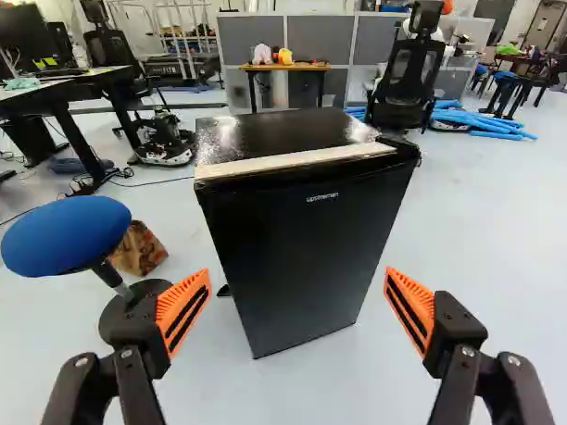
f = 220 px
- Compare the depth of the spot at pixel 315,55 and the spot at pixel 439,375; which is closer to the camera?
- The spot at pixel 439,375 sits closer.
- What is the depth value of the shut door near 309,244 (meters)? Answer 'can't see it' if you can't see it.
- Roughly 0.52 m from the viewpoint.
